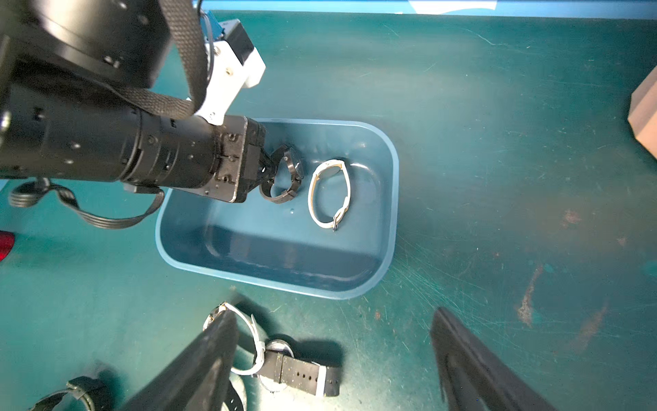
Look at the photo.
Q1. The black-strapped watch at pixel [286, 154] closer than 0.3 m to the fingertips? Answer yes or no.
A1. yes

